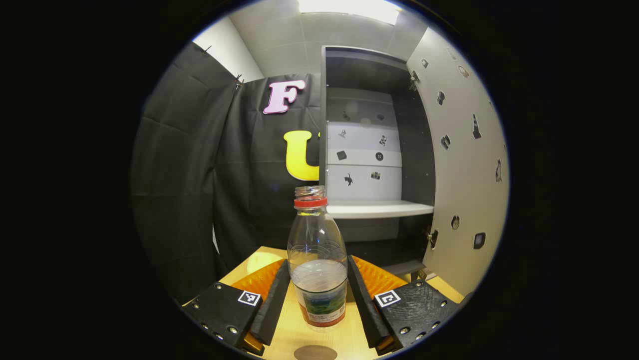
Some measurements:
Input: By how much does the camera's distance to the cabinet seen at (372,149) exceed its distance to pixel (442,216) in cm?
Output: Around 35.6 centimetres, I think.
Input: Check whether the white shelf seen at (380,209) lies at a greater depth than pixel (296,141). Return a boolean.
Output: False
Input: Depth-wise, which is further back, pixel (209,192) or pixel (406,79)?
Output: Pixel (209,192) is further.
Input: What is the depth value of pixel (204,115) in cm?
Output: Estimated at 85.3 centimetres.
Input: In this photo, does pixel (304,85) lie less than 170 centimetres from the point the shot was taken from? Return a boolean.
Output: True
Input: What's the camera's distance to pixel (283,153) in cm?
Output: I'd estimate 88.8 centimetres.
